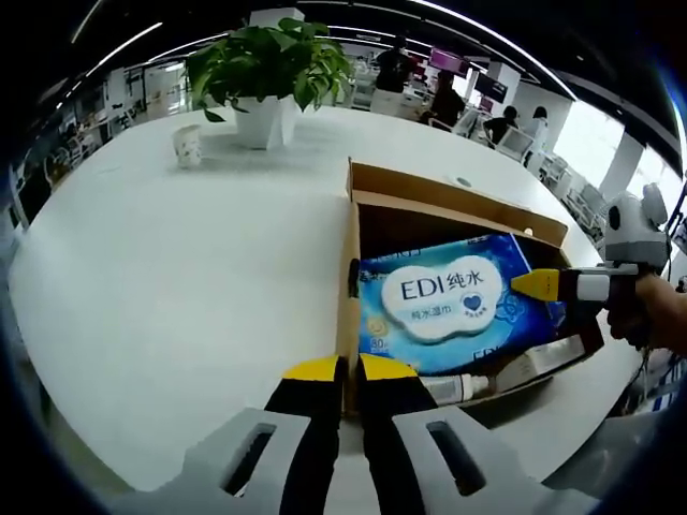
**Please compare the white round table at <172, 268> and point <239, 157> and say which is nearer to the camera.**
the white round table at <172, 268>

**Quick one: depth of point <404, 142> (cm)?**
about 61.1cm

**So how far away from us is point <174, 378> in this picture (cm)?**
about 13.2cm

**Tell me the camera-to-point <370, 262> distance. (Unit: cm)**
about 21.4cm

